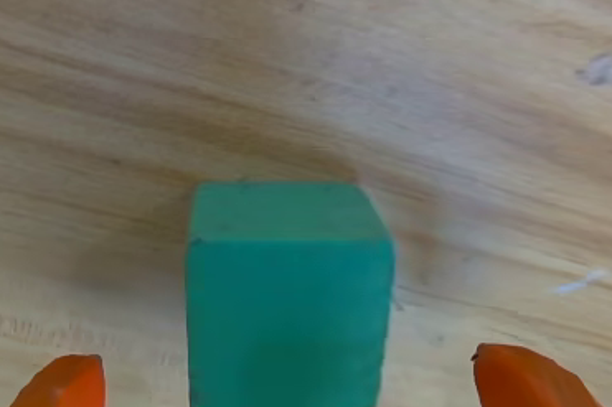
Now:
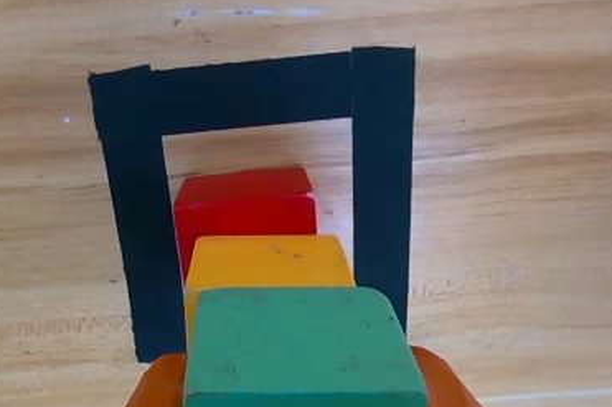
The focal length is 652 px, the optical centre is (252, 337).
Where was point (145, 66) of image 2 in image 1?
out of view
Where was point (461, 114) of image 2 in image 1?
out of view
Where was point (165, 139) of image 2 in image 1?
out of view
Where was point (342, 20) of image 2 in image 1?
out of view
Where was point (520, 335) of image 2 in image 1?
out of view
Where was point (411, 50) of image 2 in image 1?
out of view
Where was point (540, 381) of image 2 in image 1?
out of view
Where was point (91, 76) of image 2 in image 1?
out of view
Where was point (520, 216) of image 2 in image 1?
out of view
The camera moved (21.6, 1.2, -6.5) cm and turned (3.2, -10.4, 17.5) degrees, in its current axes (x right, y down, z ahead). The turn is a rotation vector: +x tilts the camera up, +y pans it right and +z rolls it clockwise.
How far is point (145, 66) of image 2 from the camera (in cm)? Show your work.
In image 1: out of view, so can't triangulate
Depth by eye ~ 20.3 cm
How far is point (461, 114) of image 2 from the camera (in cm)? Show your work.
In image 1: out of view, so can't triangulate
Depth by eye ~ 21.0 cm
